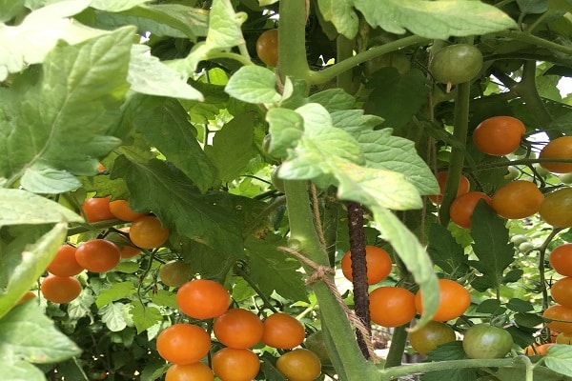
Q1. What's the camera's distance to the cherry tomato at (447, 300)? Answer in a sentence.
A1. Along the camera's viewing axis, the cherry tomato at (447, 300) is 50.9 cm out.

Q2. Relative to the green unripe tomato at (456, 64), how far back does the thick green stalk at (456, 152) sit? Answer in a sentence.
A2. Taking the green unripe tomato at (456, 64) as the reference, the thick green stalk at (456, 152) is farther away by 8.1 cm.

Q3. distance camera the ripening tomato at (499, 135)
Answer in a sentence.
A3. From where the picture was taken, the ripening tomato at (499, 135) is about 57.7 cm away.

